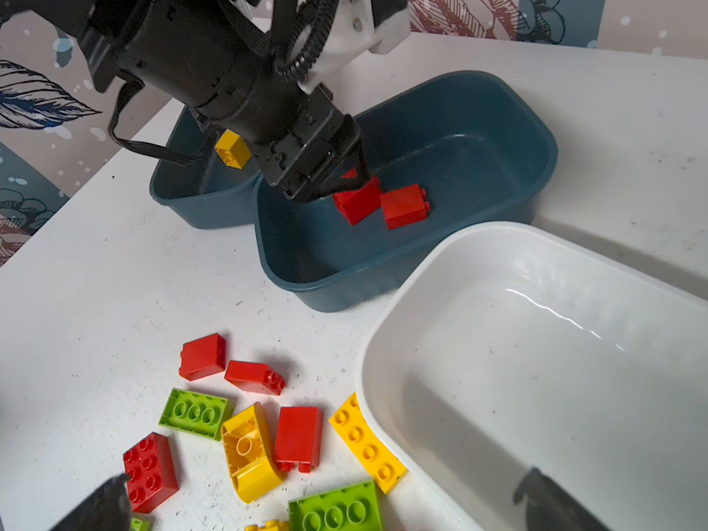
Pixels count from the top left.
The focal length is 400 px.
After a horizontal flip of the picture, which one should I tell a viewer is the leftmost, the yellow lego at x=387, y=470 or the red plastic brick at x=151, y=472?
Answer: the yellow lego
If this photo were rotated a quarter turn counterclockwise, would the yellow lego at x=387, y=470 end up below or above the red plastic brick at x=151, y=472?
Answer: above
